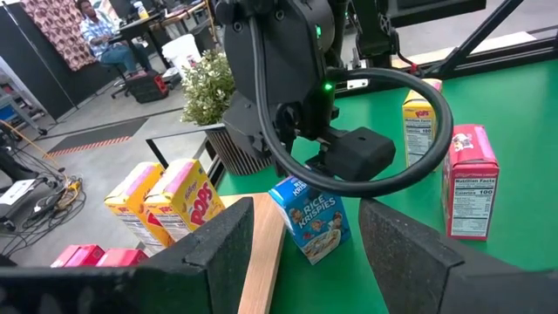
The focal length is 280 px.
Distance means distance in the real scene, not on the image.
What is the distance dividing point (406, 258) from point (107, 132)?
4161 millimetres

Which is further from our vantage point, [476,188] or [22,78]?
[22,78]

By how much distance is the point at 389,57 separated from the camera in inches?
25.20

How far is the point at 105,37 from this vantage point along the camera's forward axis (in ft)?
12.826

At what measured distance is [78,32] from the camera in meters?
4.835

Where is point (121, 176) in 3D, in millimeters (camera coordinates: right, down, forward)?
(-1453, 156, 2553)

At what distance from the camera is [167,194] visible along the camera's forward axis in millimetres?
315

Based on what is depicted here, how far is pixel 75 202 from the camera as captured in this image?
2446mm

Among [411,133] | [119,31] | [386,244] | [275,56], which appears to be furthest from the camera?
[119,31]

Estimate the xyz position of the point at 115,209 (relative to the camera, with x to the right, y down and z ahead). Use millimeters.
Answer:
(-207, 63, 350)

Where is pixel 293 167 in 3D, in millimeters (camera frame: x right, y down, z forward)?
(6, 4, 133)

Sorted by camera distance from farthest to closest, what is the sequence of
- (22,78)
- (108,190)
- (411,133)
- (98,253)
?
(22,78) → (108,190) → (411,133) → (98,253)

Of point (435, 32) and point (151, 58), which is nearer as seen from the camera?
point (435, 32)

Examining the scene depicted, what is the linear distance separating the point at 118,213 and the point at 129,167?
259.3 centimetres

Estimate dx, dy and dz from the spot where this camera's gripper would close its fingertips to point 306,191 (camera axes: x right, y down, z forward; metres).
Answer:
(0.018, 0.017, 0.210)

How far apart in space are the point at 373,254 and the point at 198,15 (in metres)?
5.562

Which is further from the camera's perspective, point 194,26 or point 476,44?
point 194,26

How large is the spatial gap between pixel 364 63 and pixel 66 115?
5.620 m

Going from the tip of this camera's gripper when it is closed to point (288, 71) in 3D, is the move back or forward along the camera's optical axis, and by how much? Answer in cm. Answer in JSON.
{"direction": "forward", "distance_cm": 6.2}

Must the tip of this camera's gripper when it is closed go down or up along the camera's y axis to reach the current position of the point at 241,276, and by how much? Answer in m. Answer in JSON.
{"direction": "down", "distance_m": 0.017}

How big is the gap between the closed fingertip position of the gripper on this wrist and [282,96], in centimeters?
9.7

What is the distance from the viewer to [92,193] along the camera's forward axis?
247.6 cm

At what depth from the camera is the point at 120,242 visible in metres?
1.848

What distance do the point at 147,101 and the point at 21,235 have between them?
87.65 inches

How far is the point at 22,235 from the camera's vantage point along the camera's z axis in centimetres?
230.0

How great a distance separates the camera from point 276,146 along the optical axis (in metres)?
0.143

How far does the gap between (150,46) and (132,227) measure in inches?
188.24
